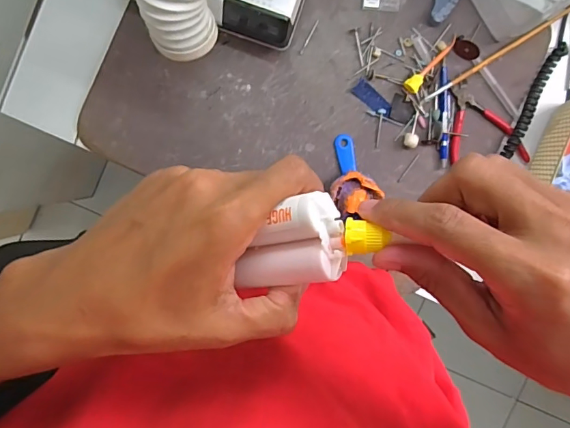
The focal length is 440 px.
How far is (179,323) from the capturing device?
21.3cm

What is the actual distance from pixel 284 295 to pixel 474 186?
107 millimetres

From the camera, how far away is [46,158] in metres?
0.988

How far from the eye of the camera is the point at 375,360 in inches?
14.08

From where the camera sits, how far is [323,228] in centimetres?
21.0

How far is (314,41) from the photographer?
0.521 m

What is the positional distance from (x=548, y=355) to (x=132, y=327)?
181 millimetres

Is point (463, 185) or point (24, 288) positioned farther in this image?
point (24, 288)

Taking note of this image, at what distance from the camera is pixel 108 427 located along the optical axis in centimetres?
23.2

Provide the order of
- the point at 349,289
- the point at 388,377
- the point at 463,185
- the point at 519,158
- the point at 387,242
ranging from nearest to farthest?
the point at 463,185 → the point at 387,242 → the point at 388,377 → the point at 349,289 → the point at 519,158

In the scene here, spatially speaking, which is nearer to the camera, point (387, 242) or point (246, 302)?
point (387, 242)

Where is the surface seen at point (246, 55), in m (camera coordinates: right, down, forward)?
(-0.046, -0.192, 0.530)

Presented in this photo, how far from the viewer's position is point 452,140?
0.520 metres

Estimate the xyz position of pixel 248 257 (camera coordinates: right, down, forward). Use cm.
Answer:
(-1.8, 2.2, 23.3)

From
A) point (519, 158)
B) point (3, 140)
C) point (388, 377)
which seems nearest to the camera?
point (388, 377)

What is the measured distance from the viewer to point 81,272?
0.211 metres

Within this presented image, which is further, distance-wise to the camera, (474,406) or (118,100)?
(474,406)

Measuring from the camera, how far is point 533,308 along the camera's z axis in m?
0.164

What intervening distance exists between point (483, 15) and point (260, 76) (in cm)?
27.7

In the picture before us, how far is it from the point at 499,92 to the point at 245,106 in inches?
12.22

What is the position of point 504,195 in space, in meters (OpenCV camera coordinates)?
(0.089, -0.008, 0.173)

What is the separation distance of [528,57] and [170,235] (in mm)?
497

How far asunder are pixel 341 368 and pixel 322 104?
320mm
